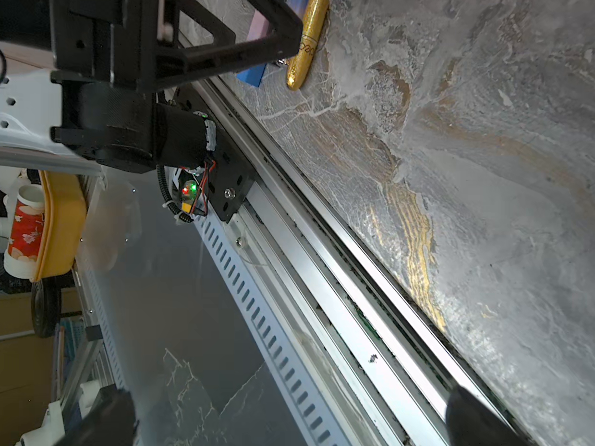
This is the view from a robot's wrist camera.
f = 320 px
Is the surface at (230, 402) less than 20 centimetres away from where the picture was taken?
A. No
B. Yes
A
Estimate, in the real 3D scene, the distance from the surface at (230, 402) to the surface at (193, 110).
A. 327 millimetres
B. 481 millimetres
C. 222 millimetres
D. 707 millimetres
A
